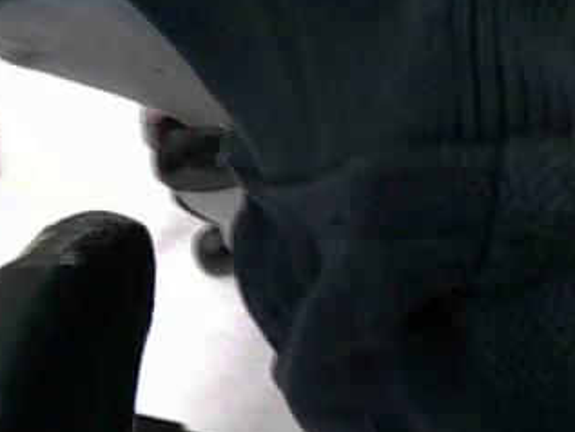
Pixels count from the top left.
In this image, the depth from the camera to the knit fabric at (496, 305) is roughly 6.0 cm.
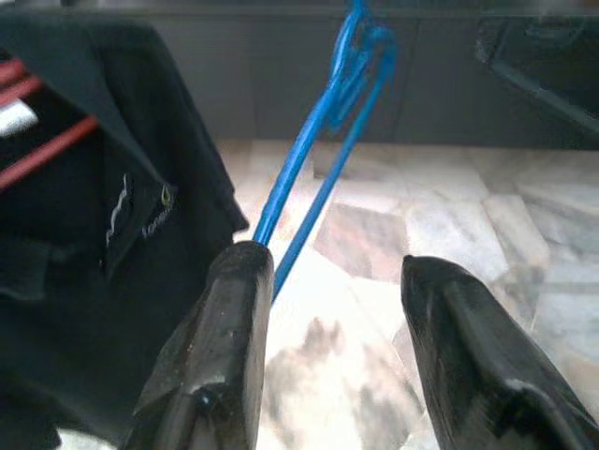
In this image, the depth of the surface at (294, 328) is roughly 95.6 cm.
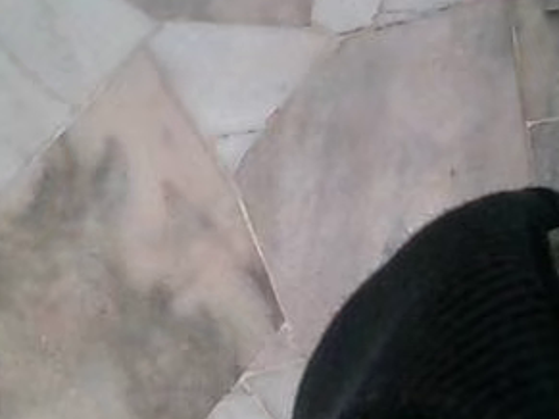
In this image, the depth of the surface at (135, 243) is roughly 77.6 cm.
